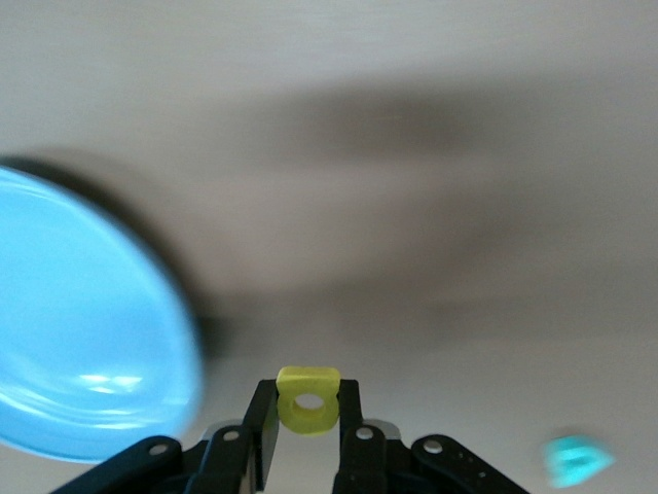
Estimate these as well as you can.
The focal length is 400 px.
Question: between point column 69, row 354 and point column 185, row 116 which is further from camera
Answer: point column 69, row 354

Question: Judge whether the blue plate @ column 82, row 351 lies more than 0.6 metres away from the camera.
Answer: no

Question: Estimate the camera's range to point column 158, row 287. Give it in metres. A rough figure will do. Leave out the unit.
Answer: 0.21

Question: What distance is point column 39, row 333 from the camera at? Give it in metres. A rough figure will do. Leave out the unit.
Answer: 0.25

